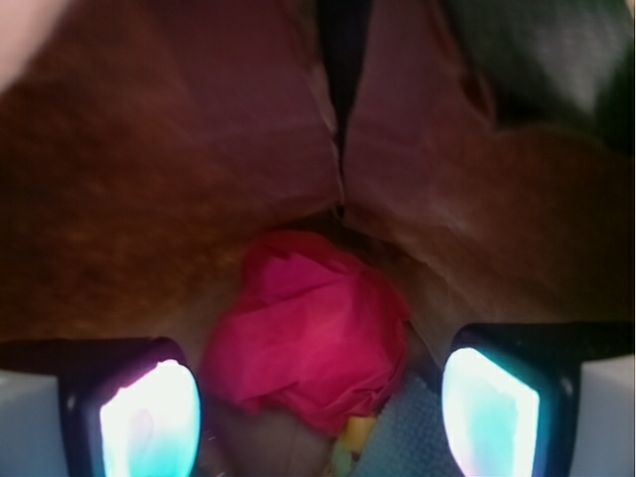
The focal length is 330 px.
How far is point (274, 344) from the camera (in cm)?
8.5
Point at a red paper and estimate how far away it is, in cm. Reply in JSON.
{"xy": [310, 342], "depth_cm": 8.4}
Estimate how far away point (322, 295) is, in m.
0.087
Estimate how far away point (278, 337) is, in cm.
8.5
